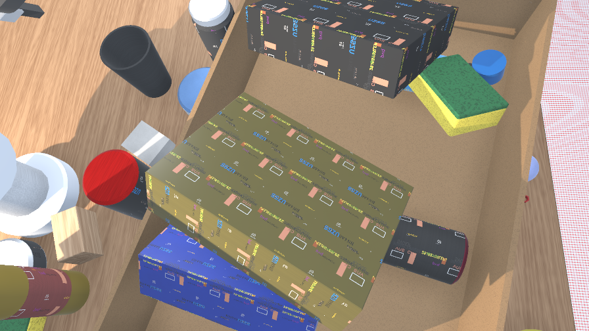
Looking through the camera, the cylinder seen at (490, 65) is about 48 centimetres away.
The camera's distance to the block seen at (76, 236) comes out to 52 centimetres.
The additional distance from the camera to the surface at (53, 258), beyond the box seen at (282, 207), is 21 centimetres.
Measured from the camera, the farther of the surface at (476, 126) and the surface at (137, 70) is the surface at (137, 70).
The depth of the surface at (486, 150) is 55 centimetres.
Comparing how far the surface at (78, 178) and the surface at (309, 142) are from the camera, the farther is the surface at (78, 178).
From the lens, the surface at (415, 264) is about 46 centimetres away.
